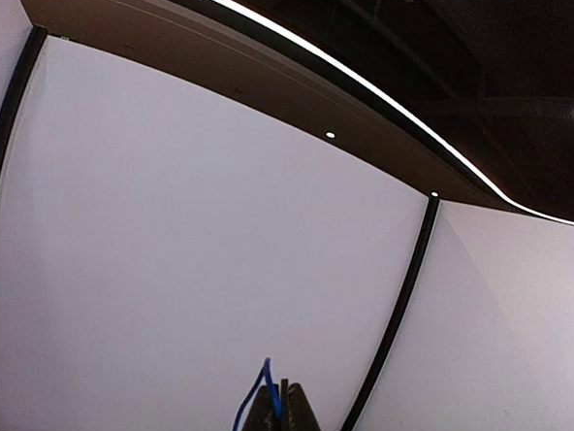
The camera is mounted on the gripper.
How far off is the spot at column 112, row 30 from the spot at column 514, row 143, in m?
4.10 m
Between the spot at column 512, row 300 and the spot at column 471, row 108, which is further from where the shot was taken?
The spot at column 471, row 108
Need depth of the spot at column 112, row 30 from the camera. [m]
2.20 m
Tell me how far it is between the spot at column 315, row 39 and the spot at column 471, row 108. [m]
1.66 m
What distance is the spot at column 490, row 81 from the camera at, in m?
2.50 m
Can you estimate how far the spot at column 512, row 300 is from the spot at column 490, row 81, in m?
2.57 m
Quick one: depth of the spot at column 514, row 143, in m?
3.04 m
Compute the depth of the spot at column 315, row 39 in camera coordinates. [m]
2.82 m
